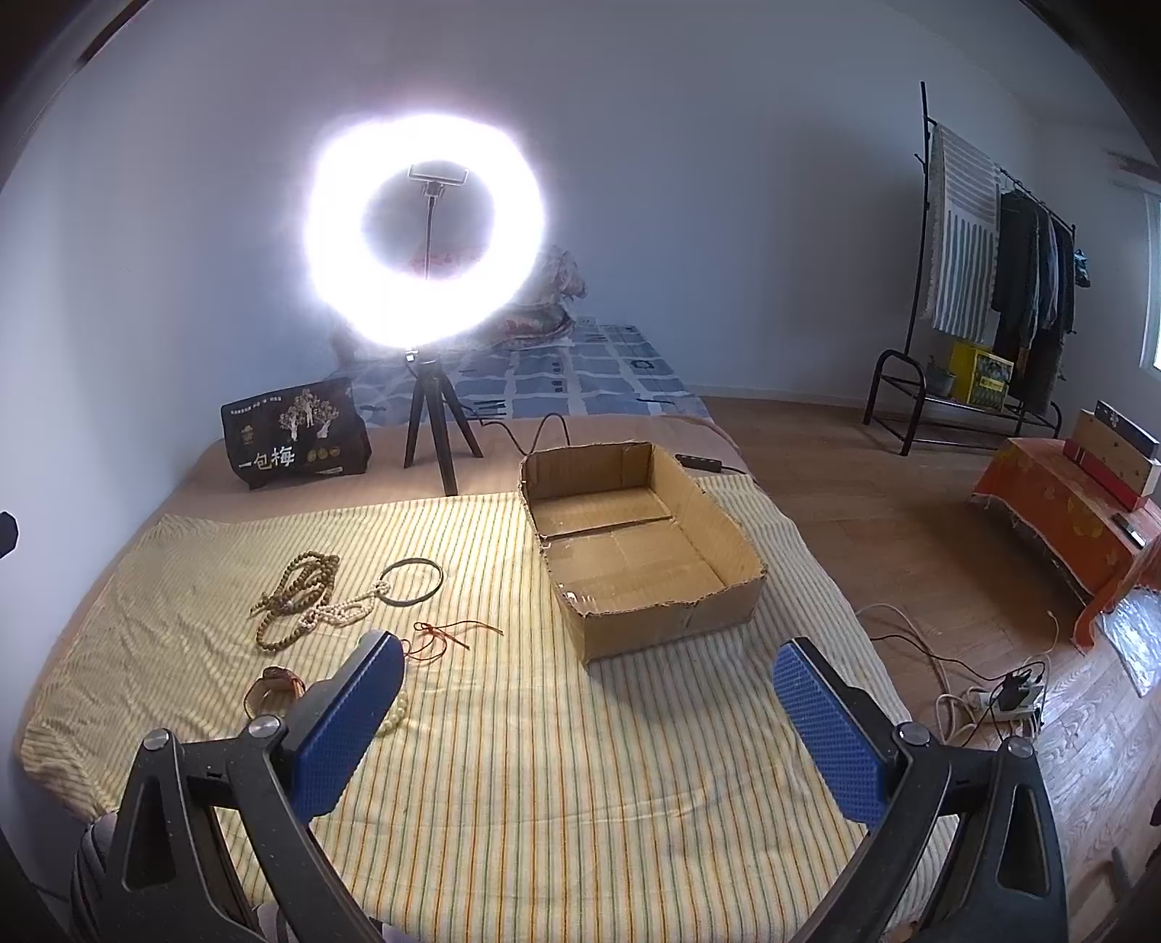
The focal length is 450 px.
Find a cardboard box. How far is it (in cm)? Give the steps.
Position in the image: (646, 561)
Opposite edges: (546, 561), (727, 515)
Size in the image = sqrt((727 - 546)**2 + (561 - 515)**2) = 187 px
Real size ~ 18.8 cm
Distance = focal length * real size / size in the image = 450 * 18.8 / 187 = 45.2 cm
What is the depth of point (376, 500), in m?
0.558
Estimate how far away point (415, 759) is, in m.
0.266
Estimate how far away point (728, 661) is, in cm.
35.1
